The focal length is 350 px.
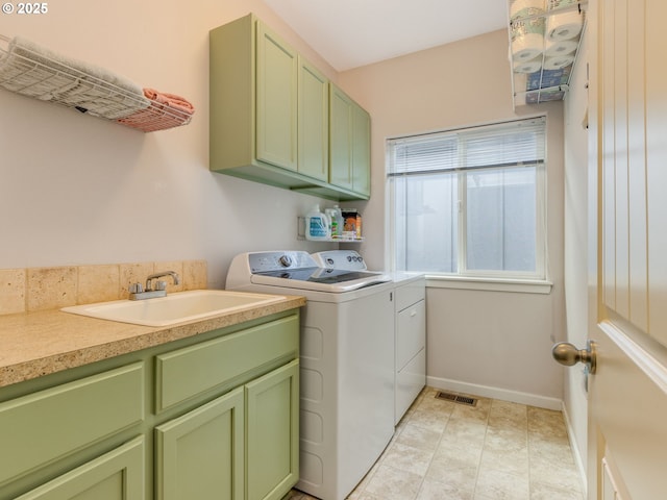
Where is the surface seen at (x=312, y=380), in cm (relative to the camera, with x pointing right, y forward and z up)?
(-10, 159, -60)

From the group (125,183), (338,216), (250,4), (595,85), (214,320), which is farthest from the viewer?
(338,216)

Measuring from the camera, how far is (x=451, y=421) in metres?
2.28

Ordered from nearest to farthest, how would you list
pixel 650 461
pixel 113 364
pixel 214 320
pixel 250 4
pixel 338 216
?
pixel 650 461
pixel 113 364
pixel 214 320
pixel 250 4
pixel 338 216

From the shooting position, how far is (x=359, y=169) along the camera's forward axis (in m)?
2.84

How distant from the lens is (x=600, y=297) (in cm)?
67

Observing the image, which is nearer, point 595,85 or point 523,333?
point 595,85

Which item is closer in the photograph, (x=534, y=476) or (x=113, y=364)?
(x=113, y=364)

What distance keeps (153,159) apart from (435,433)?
2188mm

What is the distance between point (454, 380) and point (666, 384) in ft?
8.61

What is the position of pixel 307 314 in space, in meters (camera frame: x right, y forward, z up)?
(-0.12, 1.60, -0.30)

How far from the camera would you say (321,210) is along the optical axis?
9.45 feet

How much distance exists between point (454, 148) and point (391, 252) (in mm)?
1003

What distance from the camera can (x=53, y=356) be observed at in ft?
2.45

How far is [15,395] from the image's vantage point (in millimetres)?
698

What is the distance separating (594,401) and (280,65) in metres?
1.99

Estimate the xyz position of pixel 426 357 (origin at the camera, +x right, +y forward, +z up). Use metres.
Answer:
(0.76, 2.84, -0.88)

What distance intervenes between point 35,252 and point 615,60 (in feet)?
5.55

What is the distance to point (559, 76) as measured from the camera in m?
2.02

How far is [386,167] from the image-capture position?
119 inches

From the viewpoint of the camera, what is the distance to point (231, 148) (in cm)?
182

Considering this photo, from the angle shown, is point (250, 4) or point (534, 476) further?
point (250, 4)

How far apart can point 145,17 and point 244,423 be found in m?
1.80
